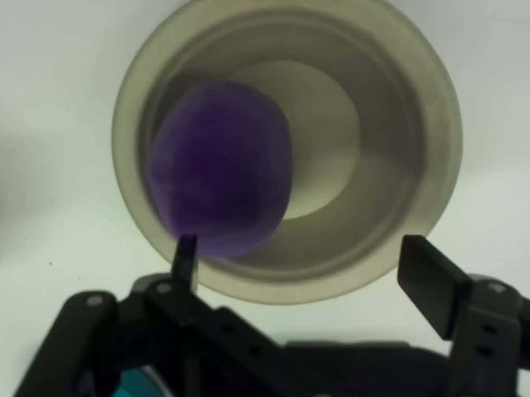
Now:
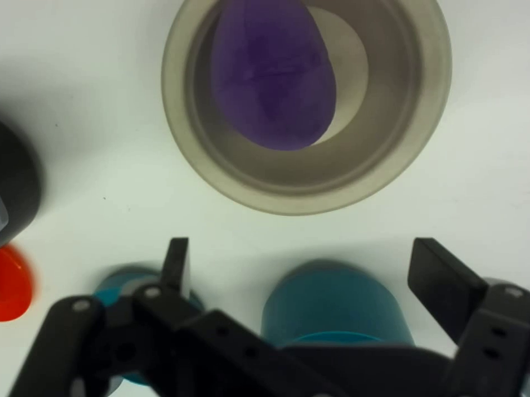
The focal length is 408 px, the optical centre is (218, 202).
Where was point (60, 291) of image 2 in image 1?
[1, 362]
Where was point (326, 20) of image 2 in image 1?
[312, 81]
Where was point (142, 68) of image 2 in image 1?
[94, 122]
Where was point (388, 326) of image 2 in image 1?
out of view
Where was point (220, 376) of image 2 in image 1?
on the gripper
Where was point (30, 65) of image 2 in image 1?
out of view
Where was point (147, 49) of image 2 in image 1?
[101, 102]
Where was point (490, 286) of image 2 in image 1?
on the gripper
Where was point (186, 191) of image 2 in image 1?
[145, 262]
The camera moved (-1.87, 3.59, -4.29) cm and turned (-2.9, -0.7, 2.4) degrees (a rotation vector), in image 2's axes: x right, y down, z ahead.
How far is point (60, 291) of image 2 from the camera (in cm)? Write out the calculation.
Match in image 1: (1, 362)
Lens distortion: small
With the camera's turn undone = (1, 362) rotated by (2.9, 0.7, -2.4) degrees = (18, 346)
Parallax in y = 346 - 291 = 55 px
Pixels from centre = 346 - 202 = 144 px
Depth = (focal length * move down - pixels from centre * move ahead) / parallax = (408 * 3.59 - 144 * (-4.29)) / 55 = (1464.72 - (-617.76)) / 55 = 2082.48 / 55 = 37.9 cm
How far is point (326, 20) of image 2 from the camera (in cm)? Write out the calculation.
Match in image 1: (312, 81)
Lens distortion: small
With the camera's turn undone = (312, 81) rotated by (2.9, 0.7, -2.4) degrees = (313, 54)
Parallax in y = 54 - 20 = 34 px
Pixels from centre = 54 - 202 = -148 px
Depth = (focal length * move down - pixels from centre * move ahead) / parallax = (408 * 3.59 - (-148) * (-4.29)) / 34 = (1464.72 - 634.92) / 34 = 829.8 / 34 = 24.4 cm
